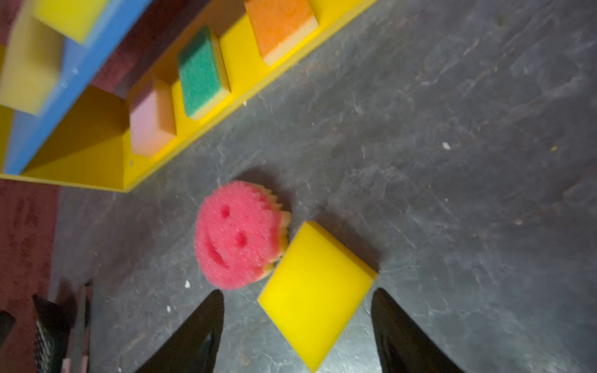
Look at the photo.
Sweeping your gaze down the frame from its upper edge, which would you notice first, the round red smiley sponge near (241,233) or the orange sponge near (283,20)?
=> the orange sponge
From the camera's view, which way should the gripper move to get away from the round red smiley sponge near (241,233): right or left?
=> right
